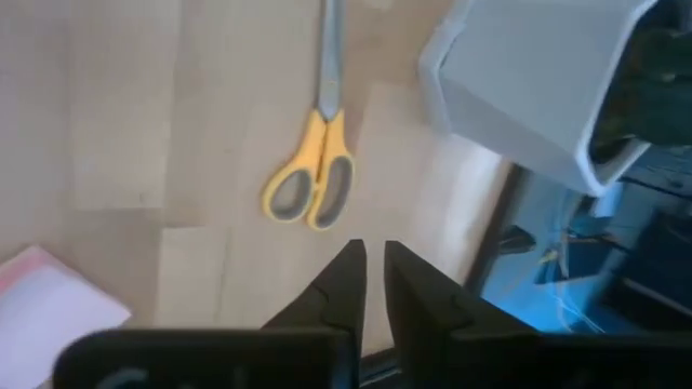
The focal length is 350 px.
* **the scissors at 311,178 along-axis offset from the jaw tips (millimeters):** 169
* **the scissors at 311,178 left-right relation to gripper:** left
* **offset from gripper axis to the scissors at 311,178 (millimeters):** 38 left and 30 down
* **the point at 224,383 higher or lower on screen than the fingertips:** lower
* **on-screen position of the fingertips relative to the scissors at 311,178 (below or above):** below
